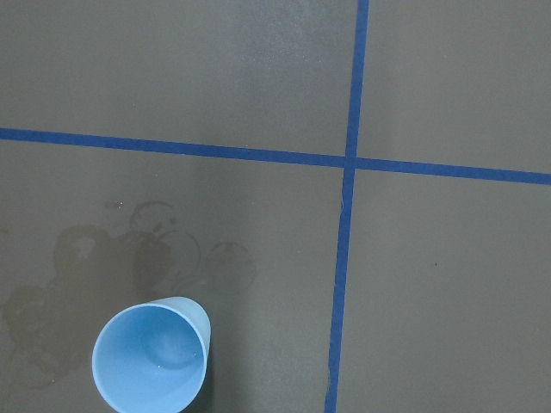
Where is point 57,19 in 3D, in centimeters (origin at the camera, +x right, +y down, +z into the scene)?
(-19.6, -16.7, 35.5)

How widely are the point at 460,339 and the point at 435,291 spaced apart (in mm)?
48

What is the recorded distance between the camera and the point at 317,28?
0.356 meters

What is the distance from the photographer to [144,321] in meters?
0.327

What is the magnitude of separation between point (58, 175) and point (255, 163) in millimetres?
175

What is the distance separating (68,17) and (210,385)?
1.152ft

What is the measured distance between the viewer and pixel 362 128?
1.162 feet

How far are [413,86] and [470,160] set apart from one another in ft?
0.273

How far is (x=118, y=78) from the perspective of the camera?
354 mm

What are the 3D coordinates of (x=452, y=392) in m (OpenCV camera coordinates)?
(0.156, 0.166, 0.349)

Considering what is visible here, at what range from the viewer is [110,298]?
0.349m

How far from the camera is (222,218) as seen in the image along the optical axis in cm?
35.1

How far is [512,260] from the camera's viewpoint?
0.352 meters

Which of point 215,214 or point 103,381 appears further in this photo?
point 215,214

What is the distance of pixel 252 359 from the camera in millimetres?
349

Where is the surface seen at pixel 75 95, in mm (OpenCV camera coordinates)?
(-178, -97, 353)

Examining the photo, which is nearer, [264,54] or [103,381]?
[103,381]

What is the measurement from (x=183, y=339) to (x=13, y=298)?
0.155m

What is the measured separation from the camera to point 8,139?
13.84 inches

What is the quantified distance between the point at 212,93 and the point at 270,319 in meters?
0.207
